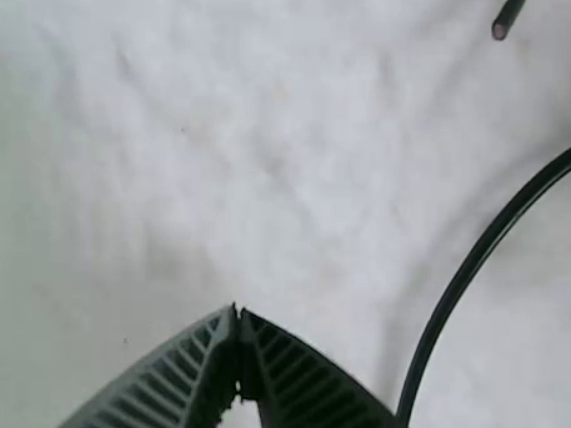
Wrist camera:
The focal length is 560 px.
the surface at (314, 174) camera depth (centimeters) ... 15
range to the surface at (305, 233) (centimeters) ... 15
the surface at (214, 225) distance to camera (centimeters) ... 16
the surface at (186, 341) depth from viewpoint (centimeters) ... 11
